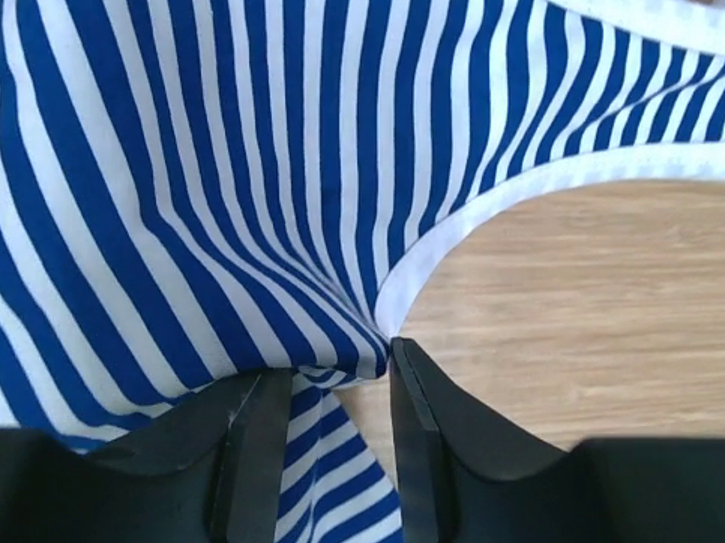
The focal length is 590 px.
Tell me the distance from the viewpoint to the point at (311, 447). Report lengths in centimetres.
Around 15.7 cm.
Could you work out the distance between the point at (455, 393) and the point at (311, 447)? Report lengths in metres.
Around 0.065 m.
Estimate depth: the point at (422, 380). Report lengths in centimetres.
Around 11.3 cm.
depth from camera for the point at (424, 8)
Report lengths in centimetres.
Around 14.4 cm.
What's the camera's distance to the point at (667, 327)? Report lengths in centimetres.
Around 19.2 cm.
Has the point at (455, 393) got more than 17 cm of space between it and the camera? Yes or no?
No.
